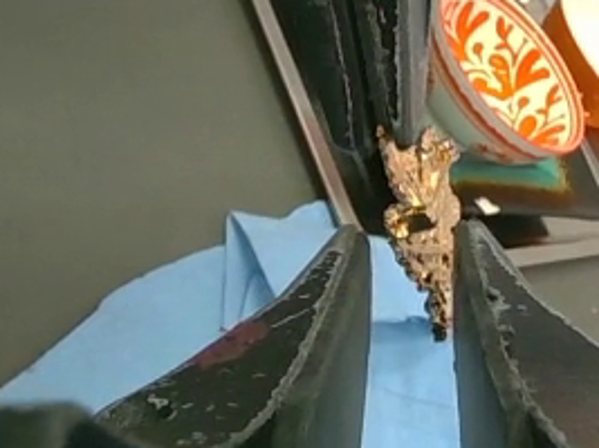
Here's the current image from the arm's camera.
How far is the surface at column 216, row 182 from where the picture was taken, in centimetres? approx. 38.3 cm
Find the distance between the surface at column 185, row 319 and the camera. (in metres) approx. 0.337 m
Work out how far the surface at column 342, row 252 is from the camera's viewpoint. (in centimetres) approx. 13.1 cm
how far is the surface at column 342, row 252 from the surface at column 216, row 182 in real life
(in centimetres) approx. 25.6 cm
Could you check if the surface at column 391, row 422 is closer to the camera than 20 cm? no
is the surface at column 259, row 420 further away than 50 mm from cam yes
